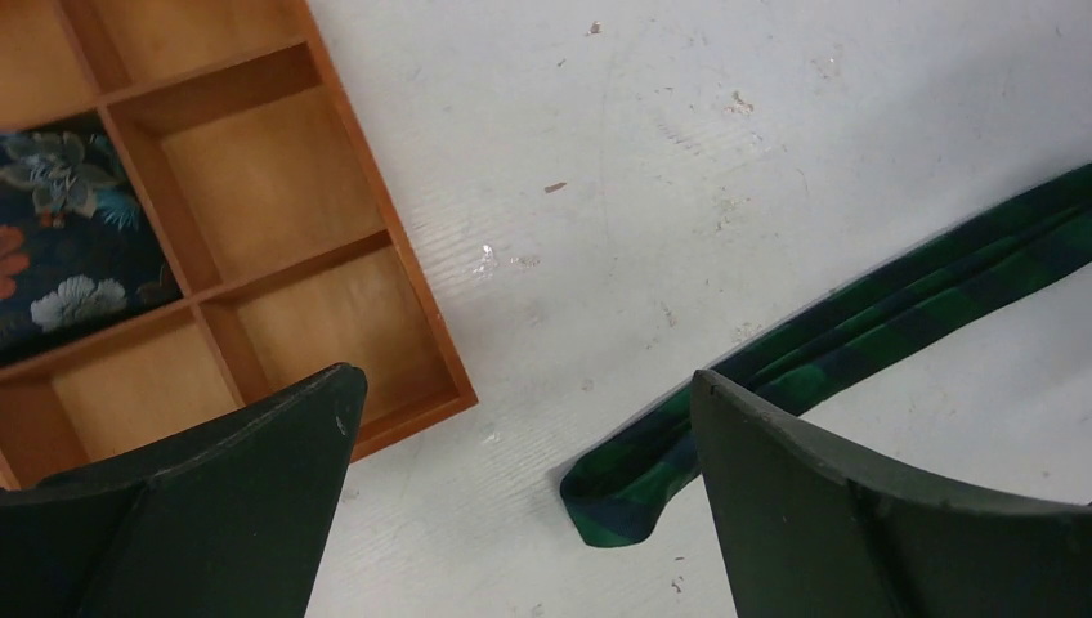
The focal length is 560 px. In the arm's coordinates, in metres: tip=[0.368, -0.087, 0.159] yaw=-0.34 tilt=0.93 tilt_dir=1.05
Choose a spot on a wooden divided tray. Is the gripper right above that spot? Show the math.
Wooden divided tray: at (202, 76)
Where the gripper would land: (470, 353)
Gap right in the image ≈ -0.115 m
Gap up in the image ≈ 0.116 m
Image right, in the arm's axes = (cos(yaw), sin(yaw)) = (cos(-0.34), sin(-0.34)) = (0.943, -0.333)
Image up, in the arm's axes = (-sin(yaw), cos(yaw)) = (0.333, 0.943)
Move = gap right · image right + gap up · image up = -0.115 · (0.943, -0.333) + 0.116 · (0.333, 0.943) = (-0.070, 0.148) m
Target = tip + move = (0.368, -0.087) + (-0.070, 0.148) = (0.298, 0.061) m
Length of the move = √((-0.070)² + 0.148²) = 0.164 m
Lined up (within 0.02 m)? 0.164 ≥ 0.02, so no
